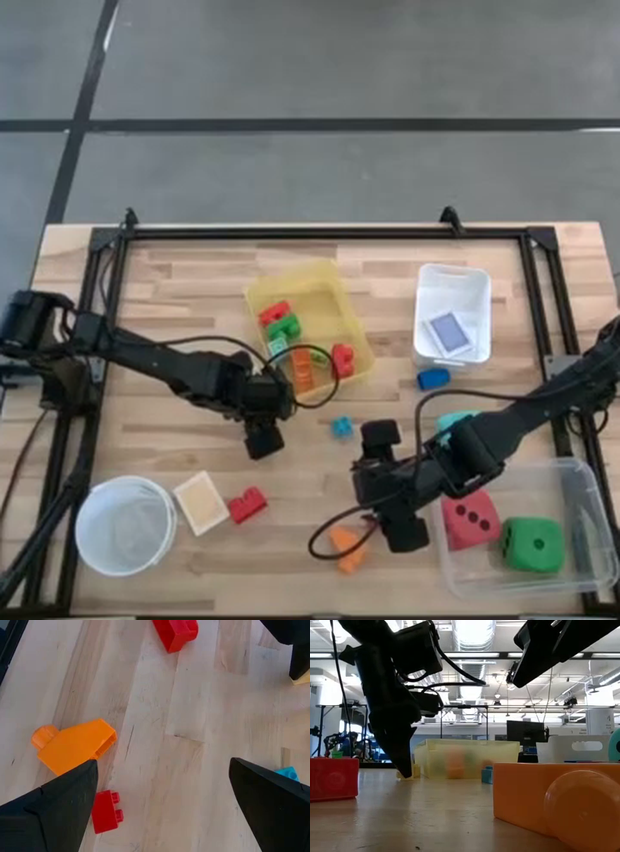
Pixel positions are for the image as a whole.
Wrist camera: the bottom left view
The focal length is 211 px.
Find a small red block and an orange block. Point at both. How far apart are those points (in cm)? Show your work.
Small red block: at (104, 812), depth ~ 17.5 cm
Orange block: at (75, 746), depth ~ 18.7 cm
Offset in the image plane ~ 6.2 cm
Depth offset = 18.7 - 17.5 = 1.2 cm
Distance = sqrt(offset in the image plane**2 + depth offset**2) = sqrt(6.2**2 + 1.2**2) = 6.3 cm
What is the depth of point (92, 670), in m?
0.243
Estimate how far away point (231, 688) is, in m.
0.250
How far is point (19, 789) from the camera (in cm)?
20.4
